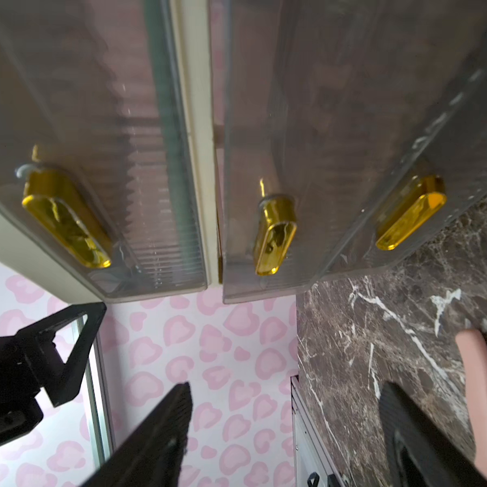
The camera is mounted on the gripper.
Q: Robot, how far forward along the gripper's pointing direction is the gold handle at pixel (276, 207) from your fingertips? Reply in plain English.
A: In the pointing direction, the distance still to close between the jaws and the gold handle at pixel (276, 207) is 3.5 cm.
Q: Looking at the image, how far left or right of the fingertips is the gold handle at pixel (276, 207)? Reply in plain English.
A: Centering the tool tip on the gold handle at pixel (276, 207) calls for a sideways translation of 0.3 cm left.
Q: To point directly at the gold handle at pixel (276, 207), which way does the arm need to shift in the wrist camera view, upward or downward? Reply in plain English.
A: To be aimed dead at the gold handle at pixel (276, 207), I should move in my camera view up.
